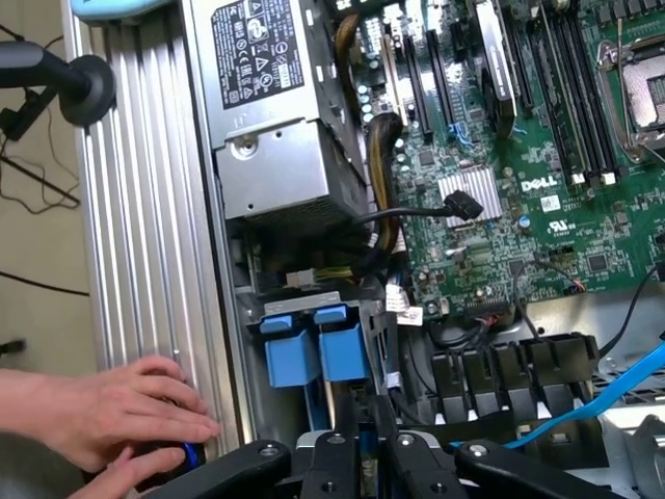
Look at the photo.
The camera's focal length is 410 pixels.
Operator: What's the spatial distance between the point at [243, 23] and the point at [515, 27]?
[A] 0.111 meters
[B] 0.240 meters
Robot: B
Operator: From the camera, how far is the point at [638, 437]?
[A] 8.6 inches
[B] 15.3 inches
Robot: A
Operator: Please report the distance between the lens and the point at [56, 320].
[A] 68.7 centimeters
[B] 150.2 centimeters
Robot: B
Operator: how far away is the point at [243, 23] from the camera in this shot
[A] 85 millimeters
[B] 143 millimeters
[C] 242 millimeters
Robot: C
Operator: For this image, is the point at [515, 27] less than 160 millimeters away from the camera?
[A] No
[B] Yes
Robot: A
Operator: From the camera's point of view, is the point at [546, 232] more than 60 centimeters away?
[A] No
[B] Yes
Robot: A
